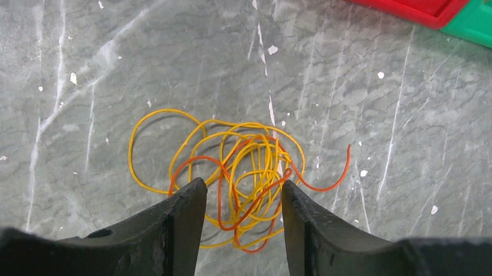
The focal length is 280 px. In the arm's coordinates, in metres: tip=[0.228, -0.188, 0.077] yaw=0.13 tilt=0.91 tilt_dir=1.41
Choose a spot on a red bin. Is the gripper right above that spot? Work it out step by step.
Red bin: at (429, 10)
Going straight down, the gripper lands at: (217, 171)
Error right in the picture ≈ 0.170 m
Error up in the picture ≈ 0.135 m
Picture right, in the arm's axes = (cos(yaw), sin(yaw)) = (cos(0.13), sin(0.13)) = (0.992, 0.130)
Picture up, in the arm's axes = (-sin(yaw), cos(yaw)) = (-0.130, 0.992)
Move = error right × picture right + error up × picture up = 0.170 × (0.992, 0.130) + 0.135 × (-0.130, 0.992) = (0.151, 0.156) m
Target = tip + move = (0.228, -0.188) + (0.151, 0.156) = (0.379, -0.032) m
Length of the move = √(0.151² + 0.156²) = 0.217 m
Lined up (within 0.02 m)? 0.217 ≥ 0.02, so no
